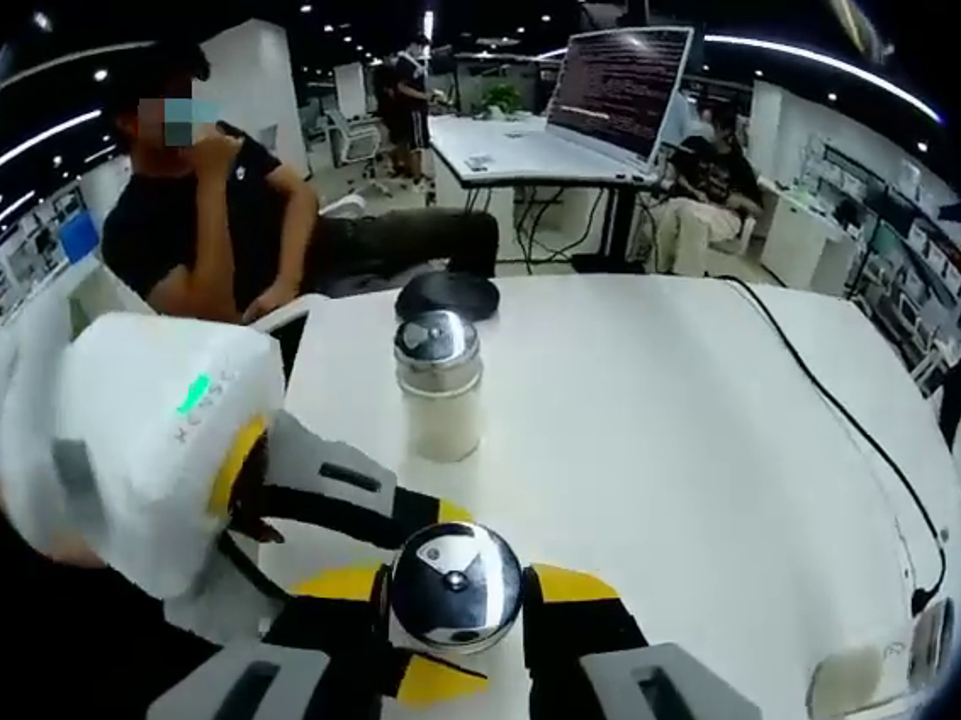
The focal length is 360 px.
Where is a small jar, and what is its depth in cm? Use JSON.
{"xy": [438, 364], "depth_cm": 16.9}
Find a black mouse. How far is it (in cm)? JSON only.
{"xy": [469, 296], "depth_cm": 32.6}
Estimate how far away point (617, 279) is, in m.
0.38
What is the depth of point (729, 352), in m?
0.30
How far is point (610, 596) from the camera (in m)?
0.08
